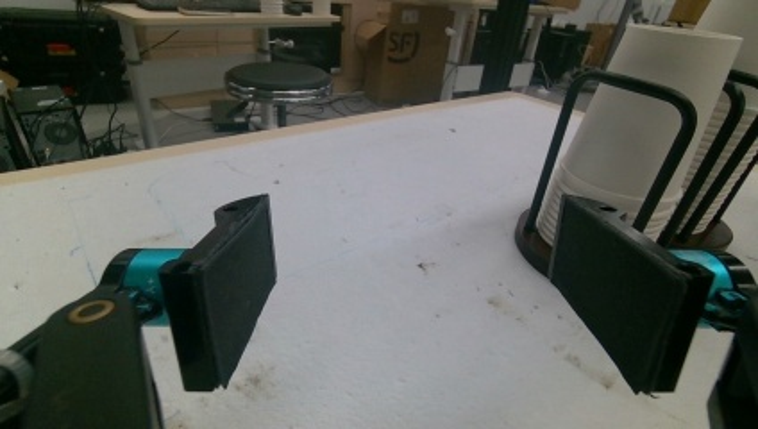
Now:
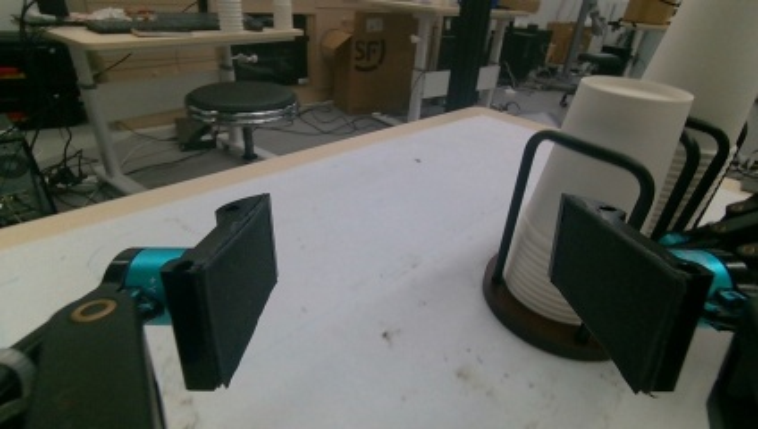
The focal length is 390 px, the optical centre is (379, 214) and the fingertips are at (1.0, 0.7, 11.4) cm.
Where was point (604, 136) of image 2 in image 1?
[648, 75]
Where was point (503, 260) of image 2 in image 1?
[535, 211]
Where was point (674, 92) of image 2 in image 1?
[724, 35]
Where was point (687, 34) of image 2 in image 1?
out of view
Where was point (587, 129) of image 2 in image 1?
[632, 69]
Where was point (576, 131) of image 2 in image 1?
[621, 71]
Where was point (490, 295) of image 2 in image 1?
[522, 241]
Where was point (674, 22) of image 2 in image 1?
out of view
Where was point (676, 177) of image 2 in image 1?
[718, 127]
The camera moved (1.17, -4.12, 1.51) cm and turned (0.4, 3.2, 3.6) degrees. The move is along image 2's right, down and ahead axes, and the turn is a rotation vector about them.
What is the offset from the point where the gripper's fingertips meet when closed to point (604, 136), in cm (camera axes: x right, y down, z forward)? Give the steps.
Match in image 1: (648, 75)
Lens distortion: small
Corrected for the turn = (648, 75) rotated by (-0.4, -3.2, -3.6) degrees = (608, 68)
Disparity in y = 68 − 136 = -68 px
Pixels from centre = 68 − 214 = -146 px
Depth = (focal length × move down − pixels from centre × move ahead) ÷ disparity = (390 × (-4.12) − (-146) × 1.51) ÷ (-68) = (-1606.8 − (-220.46)) ÷ (-68) = -1386.34 ÷ (-68) = 20.4 cm
Right of the camera = (x − centre x) × depth ÷ focal length = (604 − 379) × 20.4 ÷ 390 = 11.8 cm
Down from the camera = (y − centre y) × depth ÷ focal length = (136 − 214) × 20.4 ÷ 390 = -4.1 cm
From the fingertips = (right, down, depth) − fingertips = (11.8, -4.1, 20.4) − (1.0, 0.7, 11.4) = (10.8, -4.8, 9.0) cm
Between the fingers? no
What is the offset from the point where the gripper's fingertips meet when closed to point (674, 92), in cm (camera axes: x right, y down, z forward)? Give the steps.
Match in image 1: (724, 35)
Lens distortion: small
Corrected for the turn = (724, 35) rotated by (-0.4, -3.2, -3.6) degrees = (675, 27)
Disparity in y = 27 − 92 = -65 px
Pixels from centre = 27 − 214 = -187 px
Depth = (focal length × move down − pixels from centre × move ahead) ÷ disparity = (390 × (-4.12) − (-187) × 1.51) ÷ (-65) = (-1606.8 − (-282.37)) ÷ (-65) = -1324.43 ÷ (-65) = 20.4 cm
Right of the camera ≈ 15.7 cm
Down from the camera ≈ -6.5 cm
From the fingertips = (right, down, depth) − fingertips = (15.7, -6.5, 20.4) − (1.0, 0.7, 11.4) = (14.7, -7.2, 9.0) cm
Between the fingers? no
